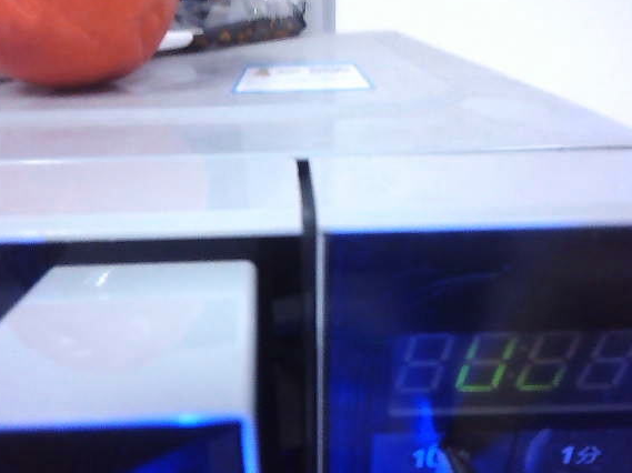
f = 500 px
What translation, sideways and vertical only, points the jaws at the green digital display @ column 513, row 365? Use a full sentence.
=> Along its own axes, the gripper should go toward the green digital display @ column 513, row 365 by 48 millimeters right and 19 millimeters up.
Tell me how far into the scene the green digital display @ column 513, row 365 sits, measured from the camera. Use a full sentence.
=> Along the camera's viewing axis, the green digital display @ column 513, row 365 is 89 millimeters out.
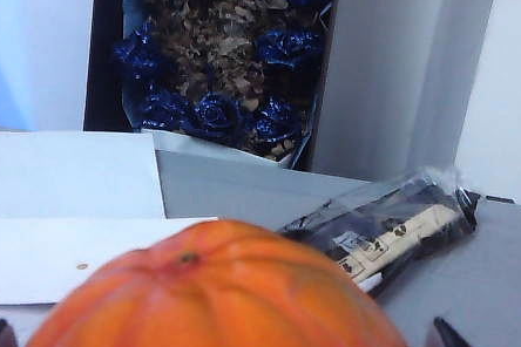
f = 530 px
Tell me how far into the scene the orange @ column 218, row 319 sits, measured from the camera. Use a full sentence.
=> Along the camera's viewing axis, the orange @ column 218, row 319 is 78 millimeters out.
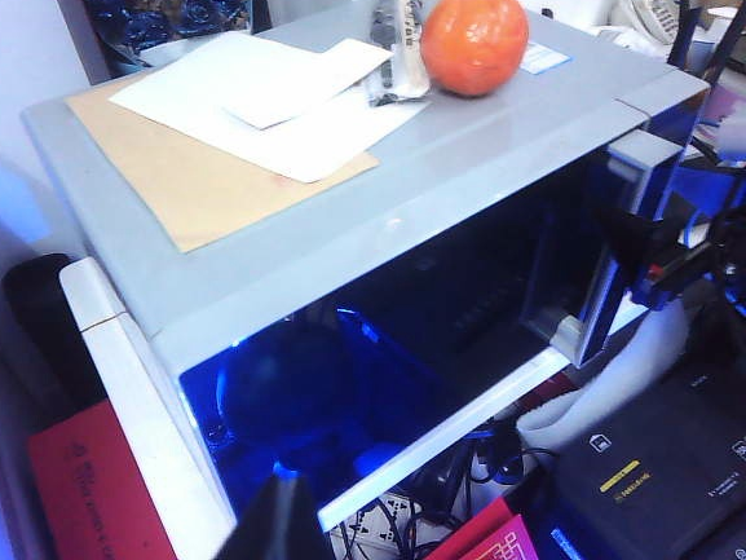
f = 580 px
Tell me how far into the scene the orange sits, measured from the camera. Use a full sentence.
=> Along the camera's viewing axis, the orange is 402 millimeters out.
